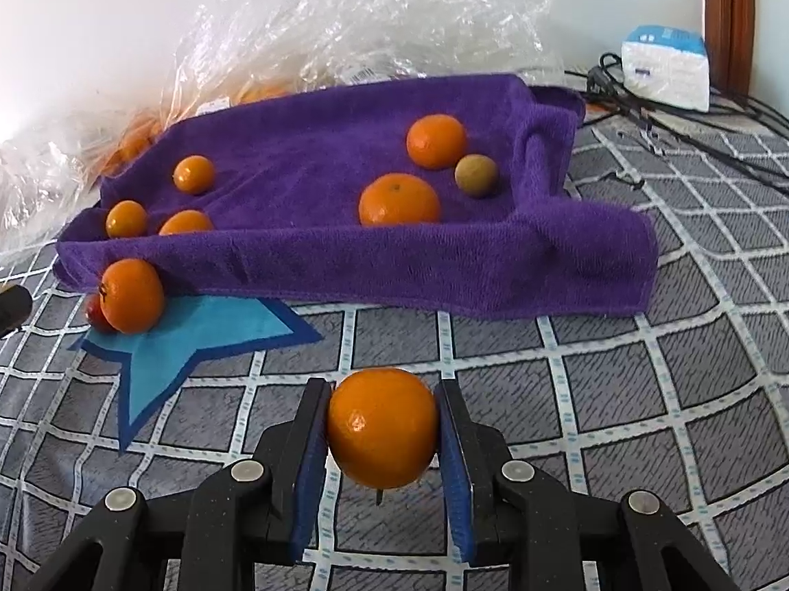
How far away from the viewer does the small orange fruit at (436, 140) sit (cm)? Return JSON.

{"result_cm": 25.1}

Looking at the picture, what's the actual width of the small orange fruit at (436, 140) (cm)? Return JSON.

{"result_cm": 3.9}

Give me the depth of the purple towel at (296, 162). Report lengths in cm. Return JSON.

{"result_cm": 31.2}

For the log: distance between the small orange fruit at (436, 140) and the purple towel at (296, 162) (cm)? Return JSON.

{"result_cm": 11.8}

